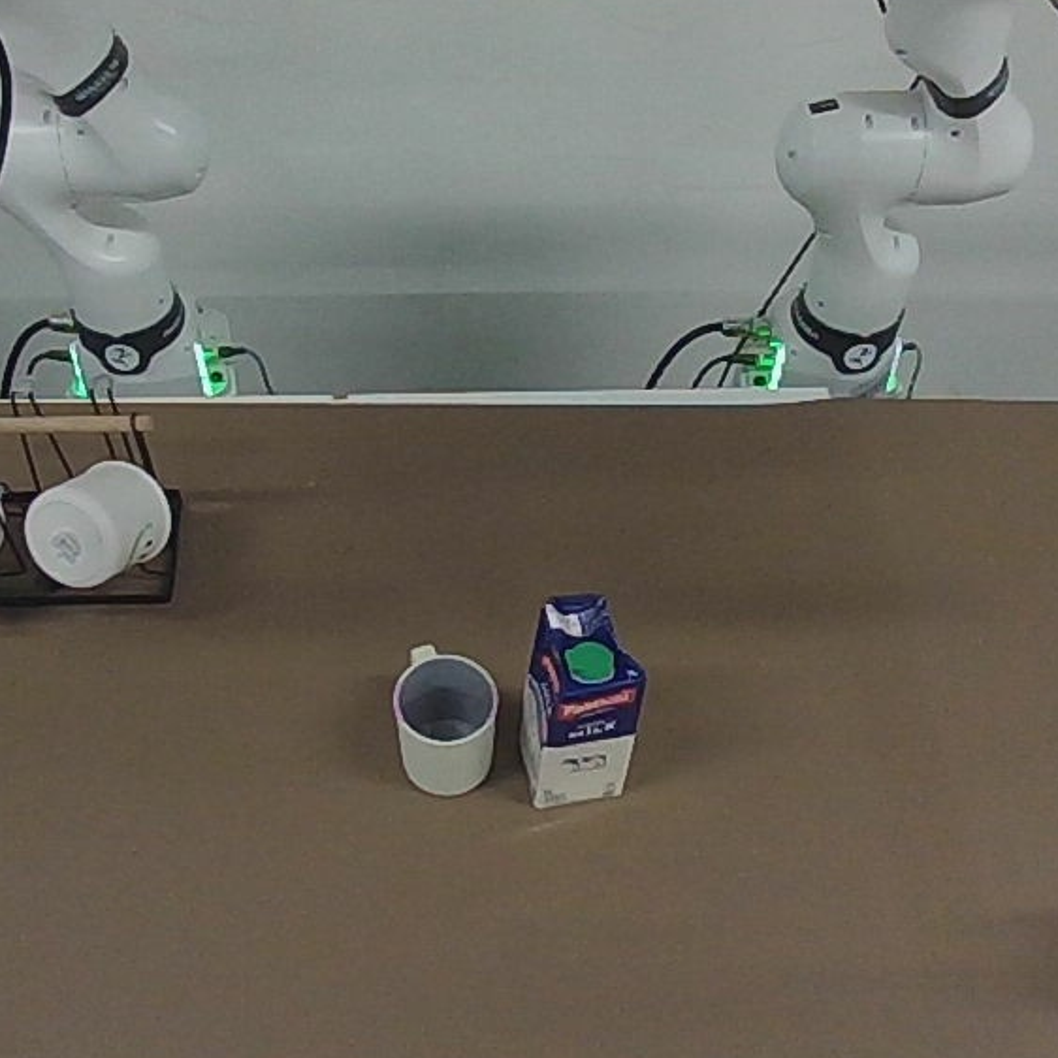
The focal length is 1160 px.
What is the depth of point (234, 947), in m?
0.894
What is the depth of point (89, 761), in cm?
98.5
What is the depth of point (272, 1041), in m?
0.853
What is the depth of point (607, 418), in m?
1.241
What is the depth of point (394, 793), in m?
0.971
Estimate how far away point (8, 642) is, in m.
1.054
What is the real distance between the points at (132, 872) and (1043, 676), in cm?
81.1
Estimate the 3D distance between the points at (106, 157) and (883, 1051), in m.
1.032
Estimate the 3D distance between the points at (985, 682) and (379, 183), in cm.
115.8
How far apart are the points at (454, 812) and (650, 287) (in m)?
1.217
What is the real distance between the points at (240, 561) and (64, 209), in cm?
38.9
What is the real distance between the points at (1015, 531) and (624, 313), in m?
0.956
